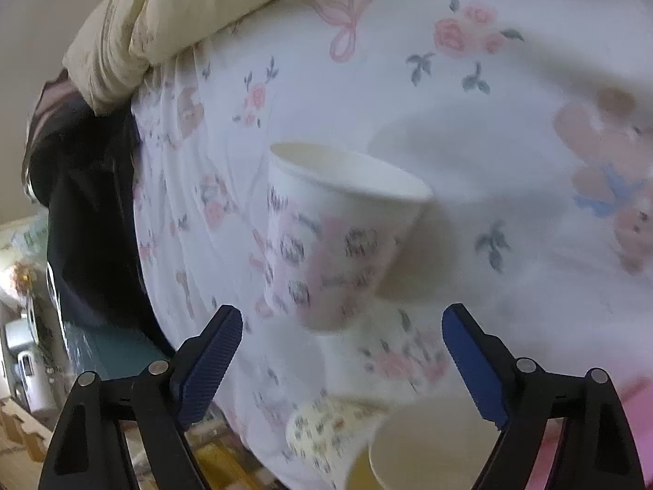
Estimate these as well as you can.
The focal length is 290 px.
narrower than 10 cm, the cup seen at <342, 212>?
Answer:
Yes
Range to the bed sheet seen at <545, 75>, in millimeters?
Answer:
I'd say 78 mm.
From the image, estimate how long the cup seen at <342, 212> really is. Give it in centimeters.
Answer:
It comes to about 8.5 cm.
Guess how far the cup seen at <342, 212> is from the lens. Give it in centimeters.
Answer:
Maybe 9.3 cm.
